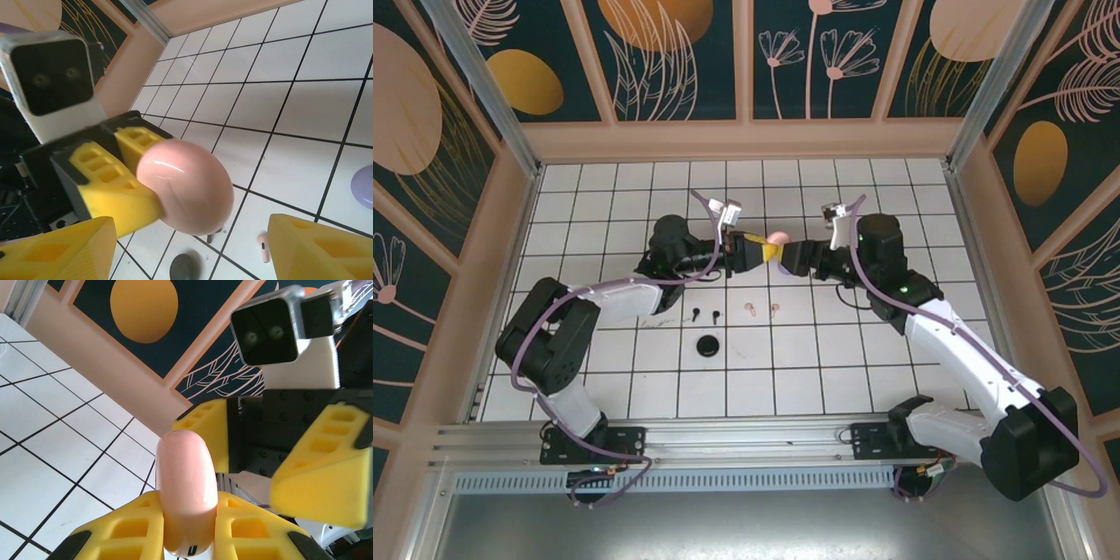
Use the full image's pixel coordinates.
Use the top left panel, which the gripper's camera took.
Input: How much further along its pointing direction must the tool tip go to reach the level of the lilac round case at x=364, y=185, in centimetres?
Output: The fingertips would draw even with the lilac round case at x=364, y=185 after a forward move of 13.1 cm.
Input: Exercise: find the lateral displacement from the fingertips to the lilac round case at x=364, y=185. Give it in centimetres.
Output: The arm's lateral step to align the jaws with the lilac round case at x=364, y=185 is 18.8 cm to the right.
